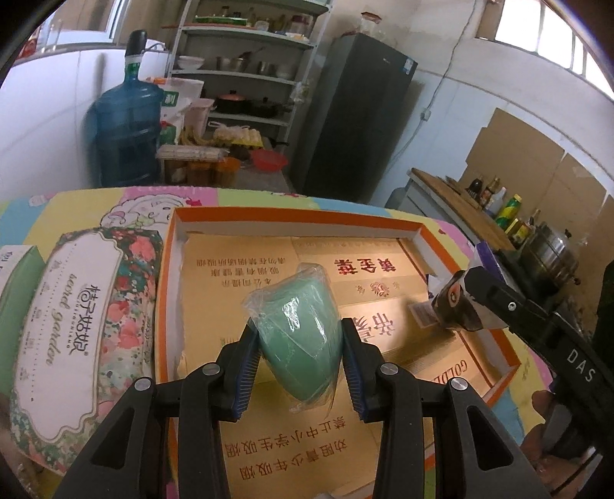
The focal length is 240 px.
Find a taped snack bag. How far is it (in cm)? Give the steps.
Position in the image: (295, 316)
Endpoints: (263, 355), (340, 325)
Size in the image = sqrt((340 - 263)^2 + (355 - 325)^2) = 83 px
Actual size ≈ 3.5 cm
Distance from the camera = focal length * actual size / size in the image = 240 * 3.5 / 83 = 10.1 cm
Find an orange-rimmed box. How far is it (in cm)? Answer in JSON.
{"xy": [491, 354], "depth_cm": 18.6}
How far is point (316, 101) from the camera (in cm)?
163.0
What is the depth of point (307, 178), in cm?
182.1
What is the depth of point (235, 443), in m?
0.098
